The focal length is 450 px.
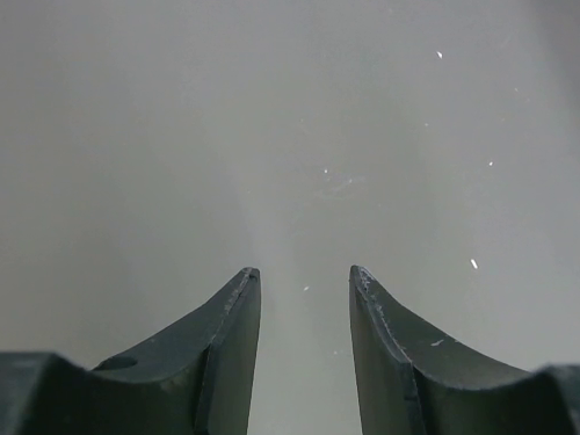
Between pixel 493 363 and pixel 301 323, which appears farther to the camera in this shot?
pixel 301 323

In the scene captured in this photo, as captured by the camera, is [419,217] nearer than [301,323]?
No

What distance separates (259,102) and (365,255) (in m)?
0.147

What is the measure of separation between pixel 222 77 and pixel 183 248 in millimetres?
139

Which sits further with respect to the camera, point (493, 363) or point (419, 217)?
point (419, 217)

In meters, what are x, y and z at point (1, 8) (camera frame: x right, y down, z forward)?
(-0.214, -0.155, 0.338)

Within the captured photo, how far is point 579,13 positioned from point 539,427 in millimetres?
531

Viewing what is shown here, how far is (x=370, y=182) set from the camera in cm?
36.4

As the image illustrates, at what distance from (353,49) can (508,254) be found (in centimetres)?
21.7

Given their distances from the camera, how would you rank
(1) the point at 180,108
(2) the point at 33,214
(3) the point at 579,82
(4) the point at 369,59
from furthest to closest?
(3) the point at 579,82 > (4) the point at 369,59 > (1) the point at 180,108 > (2) the point at 33,214

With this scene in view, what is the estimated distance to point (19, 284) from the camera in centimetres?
30.4

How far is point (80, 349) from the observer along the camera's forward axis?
0.302 m

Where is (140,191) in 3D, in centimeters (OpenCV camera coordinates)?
(-10.8, -1.8, 33.0)

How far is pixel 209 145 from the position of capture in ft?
1.134

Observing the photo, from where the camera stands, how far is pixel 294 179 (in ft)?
1.157

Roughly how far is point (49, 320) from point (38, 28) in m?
0.215

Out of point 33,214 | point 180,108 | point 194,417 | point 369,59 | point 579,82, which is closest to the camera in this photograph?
point 194,417

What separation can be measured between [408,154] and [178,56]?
0.660ft

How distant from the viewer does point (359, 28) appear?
1.277 feet

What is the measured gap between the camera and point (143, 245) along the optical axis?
323mm

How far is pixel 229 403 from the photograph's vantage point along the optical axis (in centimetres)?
9.1

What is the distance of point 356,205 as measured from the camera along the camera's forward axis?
0.358m

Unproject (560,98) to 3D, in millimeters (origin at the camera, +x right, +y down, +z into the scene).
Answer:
(253, -112, 414)
